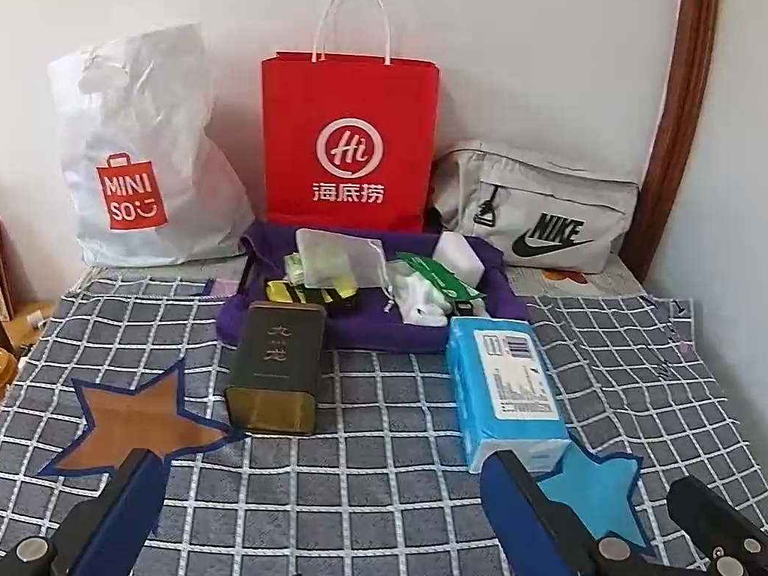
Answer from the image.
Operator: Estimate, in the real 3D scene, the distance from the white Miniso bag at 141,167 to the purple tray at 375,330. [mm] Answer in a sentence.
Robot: The white Miniso bag at 141,167 and the purple tray at 375,330 sit about 333 mm from each other.
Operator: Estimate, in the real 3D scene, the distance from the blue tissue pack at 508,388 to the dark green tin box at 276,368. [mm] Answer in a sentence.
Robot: The blue tissue pack at 508,388 and the dark green tin box at 276,368 sit about 211 mm from each other.
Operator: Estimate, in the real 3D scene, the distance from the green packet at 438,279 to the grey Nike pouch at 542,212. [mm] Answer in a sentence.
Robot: The green packet at 438,279 and the grey Nike pouch at 542,212 sit about 232 mm from each other.
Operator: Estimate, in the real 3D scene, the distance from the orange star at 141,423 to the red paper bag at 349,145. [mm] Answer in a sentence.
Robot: The orange star at 141,423 and the red paper bag at 349,145 sit about 424 mm from each other.
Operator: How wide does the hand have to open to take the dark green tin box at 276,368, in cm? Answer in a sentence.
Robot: To grasp the dark green tin box at 276,368, the gripper must open about 8.1 cm.
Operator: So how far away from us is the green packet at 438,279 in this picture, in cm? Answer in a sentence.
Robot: From the lens, the green packet at 438,279 is about 52.6 cm away.
